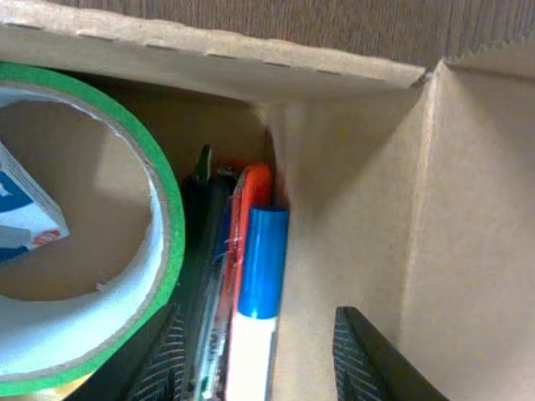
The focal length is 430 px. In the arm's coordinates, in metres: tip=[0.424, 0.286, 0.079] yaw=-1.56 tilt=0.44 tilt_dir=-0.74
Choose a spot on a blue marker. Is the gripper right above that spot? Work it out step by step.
Blue marker: at (259, 296)
Where the gripper would land: (212, 254)
Error right in the image ≈ 0.016 m
Error up in the image ≈ -0.015 m
Image right, in the arm's axes = (cos(yaw), sin(yaw)) = (cos(-1.56), sin(-1.56)) = (0.011, -1.000)
Image up, in the arm's axes = (-sin(yaw), cos(yaw)) = (1.000, 0.011)
Move = error right * image right + error up * image up = 0.016 * (0.011, -1.000) + (-0.015) * (1.000, 0.011) = (-0.015, -0.016) m
Goal = tip + move = (0.424, 0.286) + (-0.015, -0.016) = (0.409, 0.270) m
Distance to move = sqrt((-0.015)^2 + (-0.016)^2) = 0.022 m
Lined up (within 0.02 m)? 0.022 >= 0.02, so no
